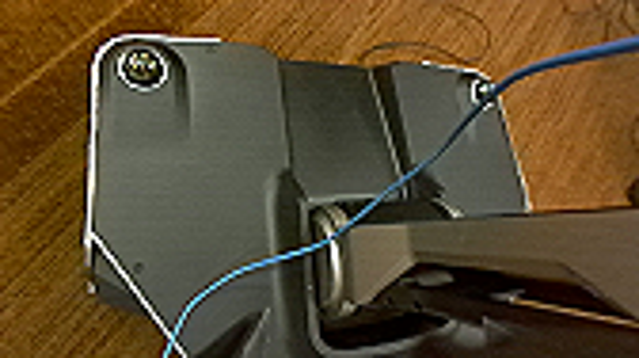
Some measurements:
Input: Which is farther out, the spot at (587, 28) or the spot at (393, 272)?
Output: The spot at (587, 28)
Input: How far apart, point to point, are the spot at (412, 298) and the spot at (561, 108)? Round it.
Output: 119cm
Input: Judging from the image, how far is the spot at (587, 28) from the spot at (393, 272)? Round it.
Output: 150cm
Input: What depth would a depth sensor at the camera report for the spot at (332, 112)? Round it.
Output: 53cm
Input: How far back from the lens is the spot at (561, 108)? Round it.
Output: 117cm
